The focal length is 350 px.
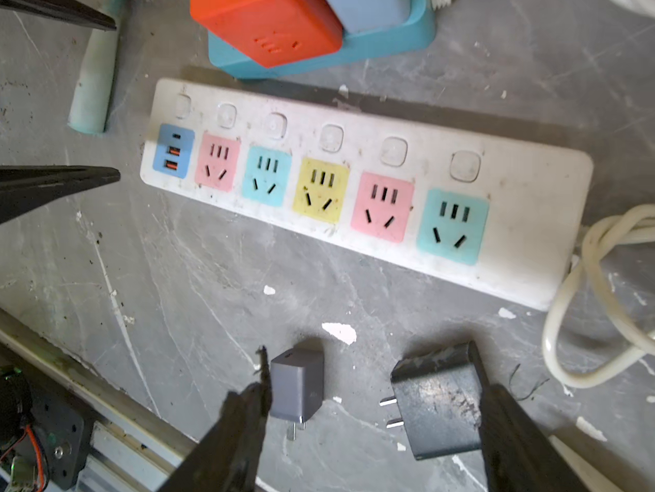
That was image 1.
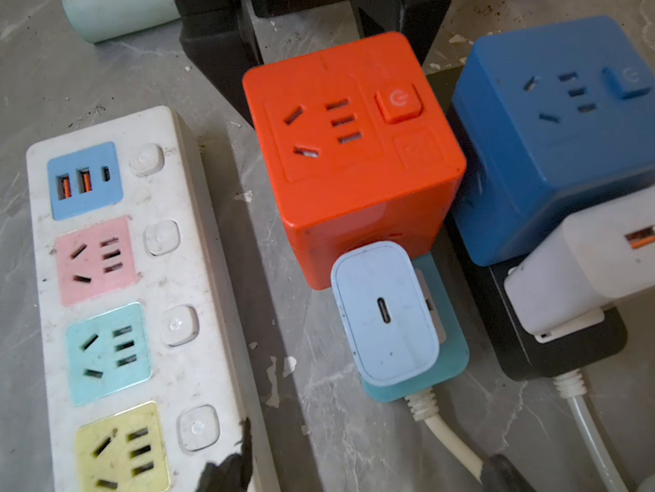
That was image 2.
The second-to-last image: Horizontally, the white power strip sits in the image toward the right.
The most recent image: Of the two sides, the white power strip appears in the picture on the left.
